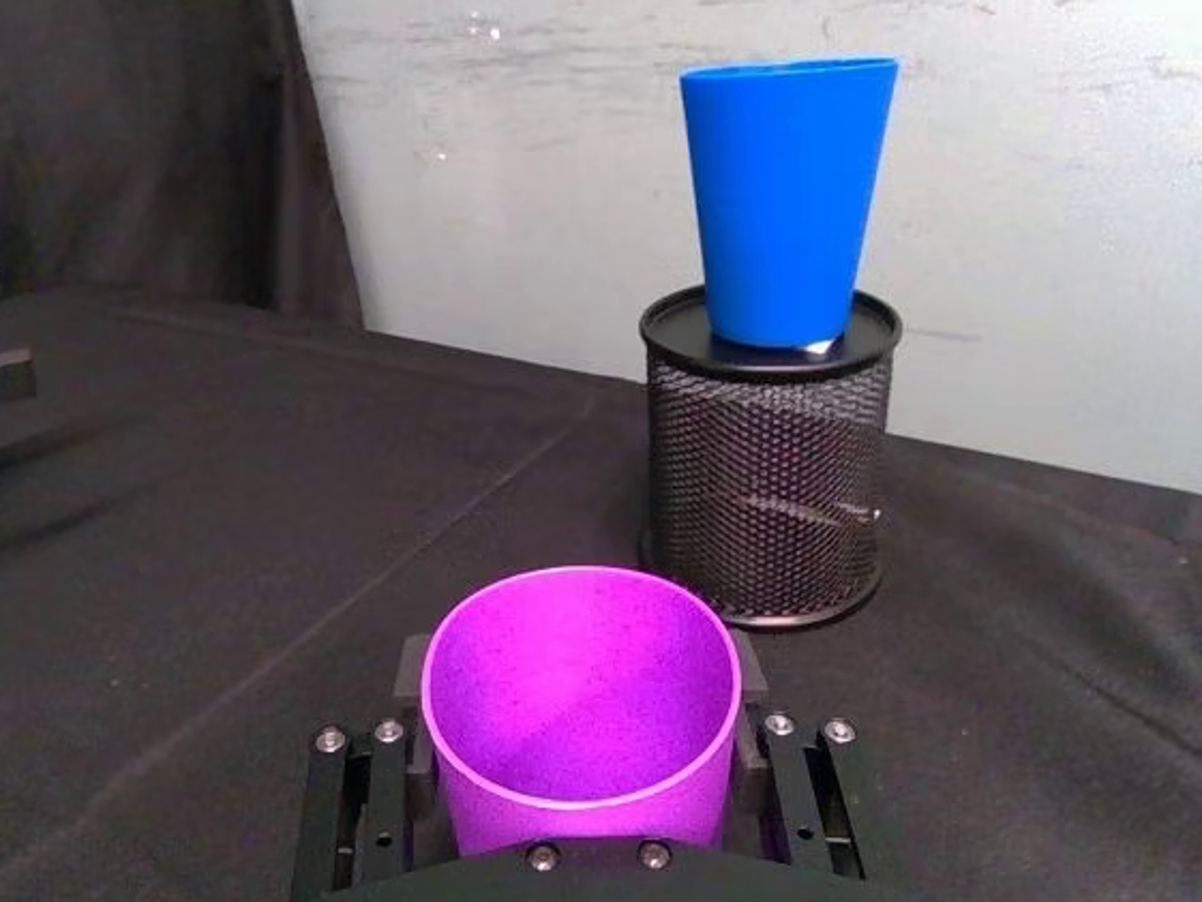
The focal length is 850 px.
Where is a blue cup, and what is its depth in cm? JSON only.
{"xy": [785, 136], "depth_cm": 23.1}
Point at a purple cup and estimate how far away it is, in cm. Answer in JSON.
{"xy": [581, 686], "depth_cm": 16.3}
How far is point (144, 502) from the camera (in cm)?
40.5
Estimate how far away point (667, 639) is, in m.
0.15
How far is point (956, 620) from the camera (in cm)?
28.0
